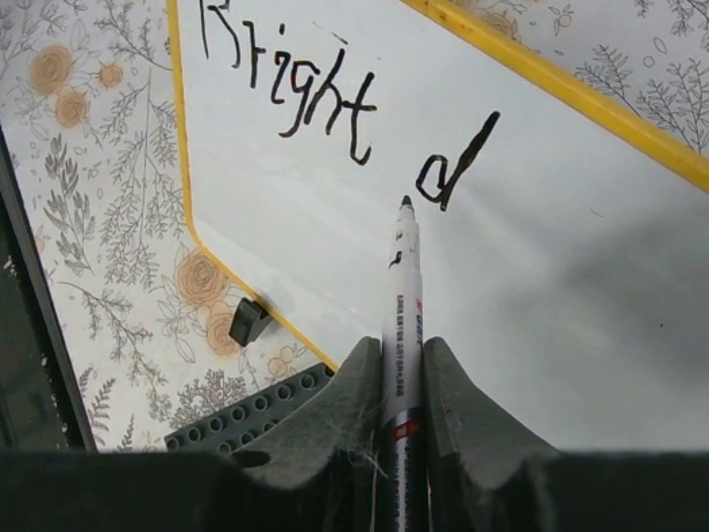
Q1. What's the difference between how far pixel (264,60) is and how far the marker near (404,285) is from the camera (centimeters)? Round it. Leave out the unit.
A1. 8

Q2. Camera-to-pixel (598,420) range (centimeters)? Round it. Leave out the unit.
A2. 20

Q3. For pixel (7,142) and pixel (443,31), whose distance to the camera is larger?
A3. pixel (7,142)

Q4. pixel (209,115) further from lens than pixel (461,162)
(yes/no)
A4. yes

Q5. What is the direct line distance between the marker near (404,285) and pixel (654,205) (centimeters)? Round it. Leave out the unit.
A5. 7

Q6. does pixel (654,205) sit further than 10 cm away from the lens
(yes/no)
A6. yes

